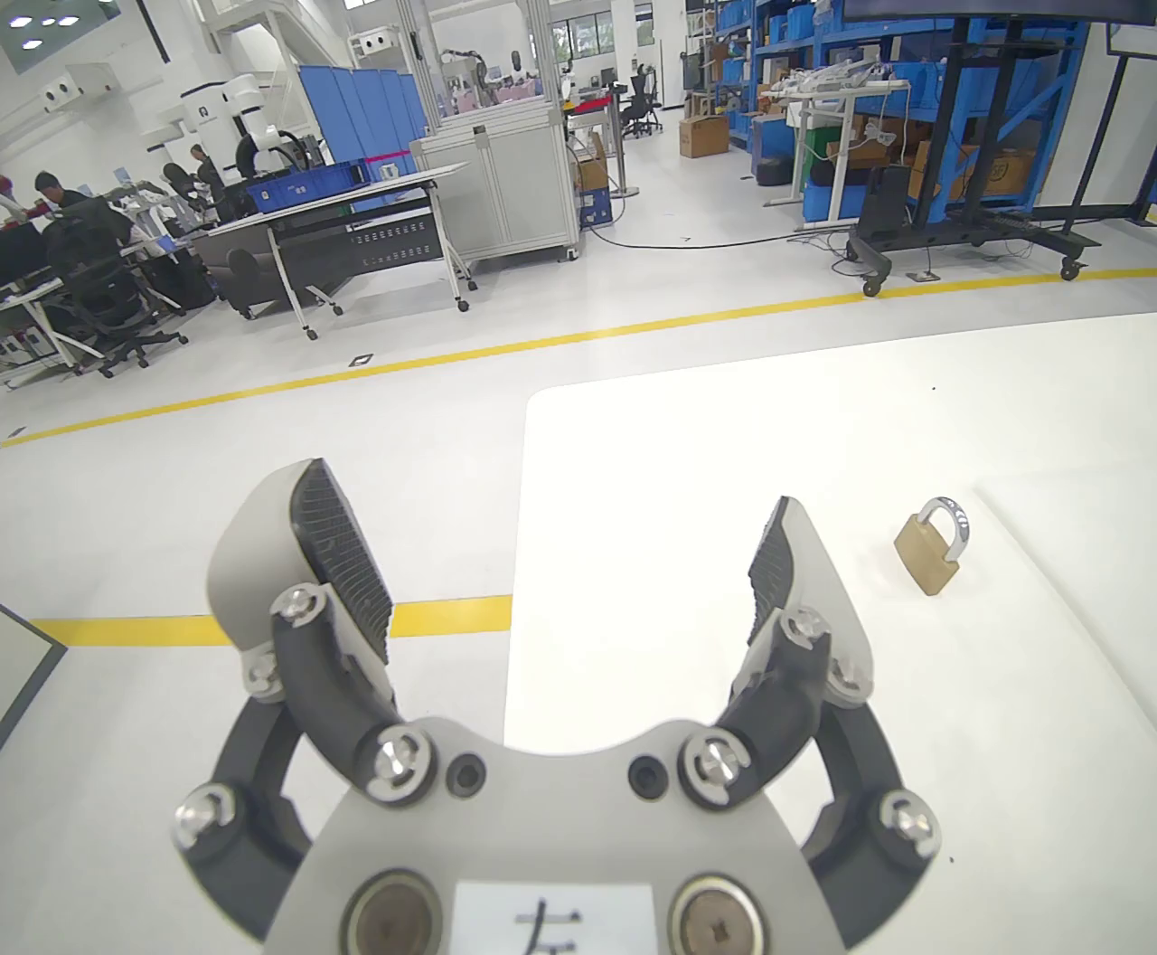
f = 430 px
Operator: Set the gripper width for the brass padlock: how wide is it? Report lengths in inches.
Robot: 2.1 inches.
Operator: distance camera the brass padlock
Report lengths in inches.
Robot: 10.6 inches.
